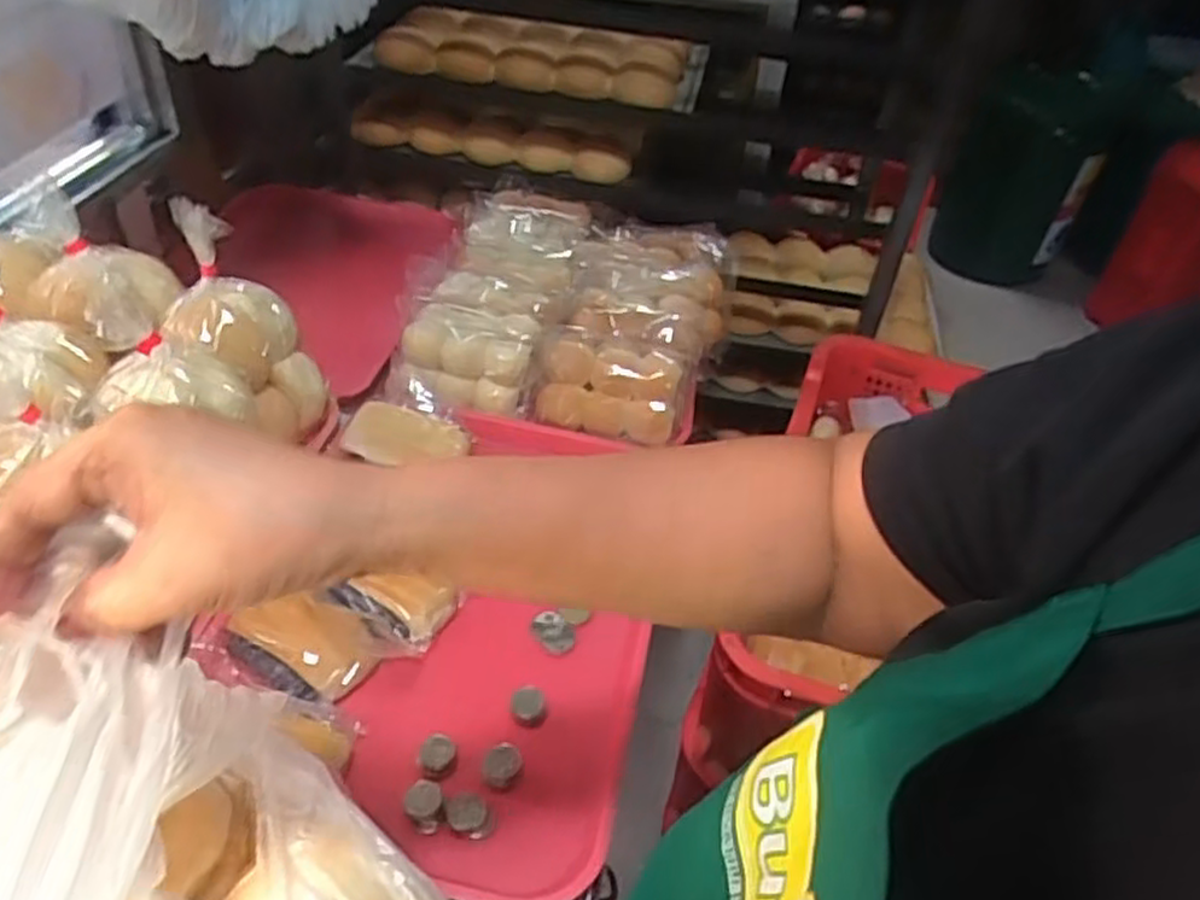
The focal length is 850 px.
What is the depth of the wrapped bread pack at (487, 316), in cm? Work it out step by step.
Opposite edges: (519, 190), (451, 411)
Physical size ~ 24.3 cm
Apparent size = sqrt((519 - 451)**2 + (411 - 190)**2) = 231 px
Depth = focal length * physical size / apparent size = 850 * 24.3 / 231 = 89.4 cm
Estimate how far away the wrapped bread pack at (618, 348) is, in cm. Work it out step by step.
Opposite edges: (661, 227), (610, 439)
Physical size ~ 22.5 cm
Apparent size = sqrt((661 - 610)**2 + (439 - 227)**2) = 218 px
Depth = focal length * physical size / apparent size = 850 * 22.5 / 218 = 87.7 cm
